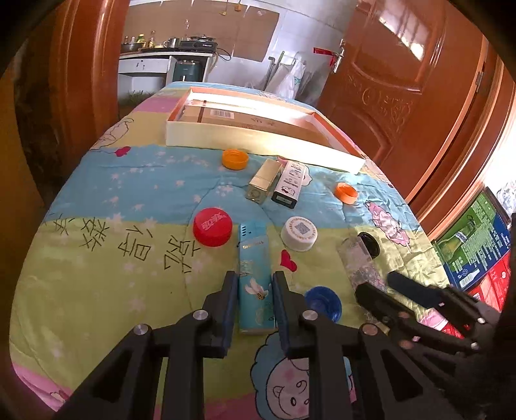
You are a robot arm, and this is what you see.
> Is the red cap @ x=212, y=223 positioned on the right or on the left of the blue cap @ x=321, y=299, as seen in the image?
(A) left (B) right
(A) left
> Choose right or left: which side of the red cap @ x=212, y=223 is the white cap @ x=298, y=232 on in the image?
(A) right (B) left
(A) right
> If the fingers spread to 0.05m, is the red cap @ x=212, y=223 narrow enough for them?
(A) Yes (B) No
(A) Yes
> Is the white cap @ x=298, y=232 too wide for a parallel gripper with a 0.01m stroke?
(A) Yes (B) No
(A) Yes
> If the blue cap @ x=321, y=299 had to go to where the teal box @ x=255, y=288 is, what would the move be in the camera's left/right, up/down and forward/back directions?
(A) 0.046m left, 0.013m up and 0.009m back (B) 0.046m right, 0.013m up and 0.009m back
(A) 0.046m left, 0.013m up and 0.009m back
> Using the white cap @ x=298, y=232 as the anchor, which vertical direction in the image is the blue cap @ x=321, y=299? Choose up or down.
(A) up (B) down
(B) down
